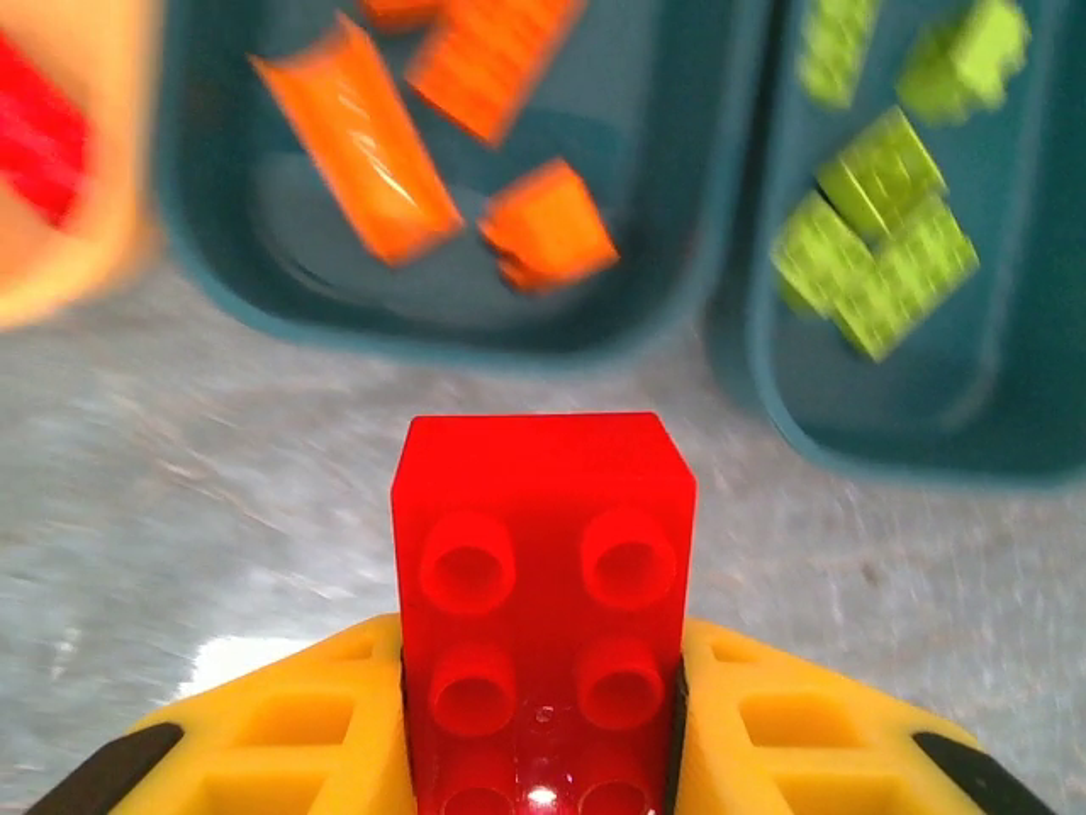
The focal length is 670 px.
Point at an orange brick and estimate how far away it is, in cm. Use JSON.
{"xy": [545, 228], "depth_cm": 23.0}
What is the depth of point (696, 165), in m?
0.21
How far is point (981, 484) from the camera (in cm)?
22.9
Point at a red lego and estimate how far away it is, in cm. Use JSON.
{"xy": [545, 527], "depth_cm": 6.8}
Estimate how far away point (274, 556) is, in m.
0.26
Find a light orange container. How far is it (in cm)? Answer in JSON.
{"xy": [95, 50], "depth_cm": 22.2}
